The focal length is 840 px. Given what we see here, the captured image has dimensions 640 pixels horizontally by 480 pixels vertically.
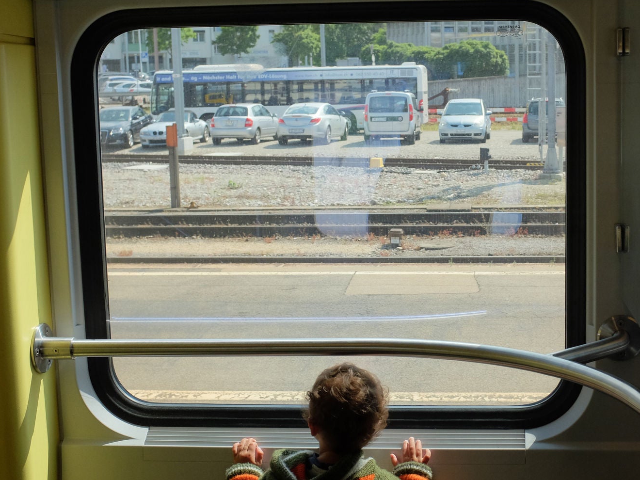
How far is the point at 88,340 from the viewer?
2.39 meters

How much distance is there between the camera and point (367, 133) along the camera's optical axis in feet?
7.79

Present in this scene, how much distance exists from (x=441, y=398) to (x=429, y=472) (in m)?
0.30

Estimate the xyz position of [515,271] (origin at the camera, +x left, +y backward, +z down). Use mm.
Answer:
(-564, -2385, 90)

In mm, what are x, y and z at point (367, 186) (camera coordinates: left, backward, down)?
(-136, -2403, -153)

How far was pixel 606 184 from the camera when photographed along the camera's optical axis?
2244 mm

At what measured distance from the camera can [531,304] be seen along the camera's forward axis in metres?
2.40

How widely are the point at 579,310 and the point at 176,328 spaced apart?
1.20 m

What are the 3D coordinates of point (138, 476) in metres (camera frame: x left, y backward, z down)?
(0.53, -2.49, 0.70)

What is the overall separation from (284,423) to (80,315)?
69 centimetres

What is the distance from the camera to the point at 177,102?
245 centimetres

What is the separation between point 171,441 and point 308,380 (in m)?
0.44

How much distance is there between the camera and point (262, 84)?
2387mm

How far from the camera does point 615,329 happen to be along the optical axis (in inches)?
90.2

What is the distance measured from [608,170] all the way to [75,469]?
1.76 meters

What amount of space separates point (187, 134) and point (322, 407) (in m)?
0.95

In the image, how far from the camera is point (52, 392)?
2495mm

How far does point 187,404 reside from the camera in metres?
2.59
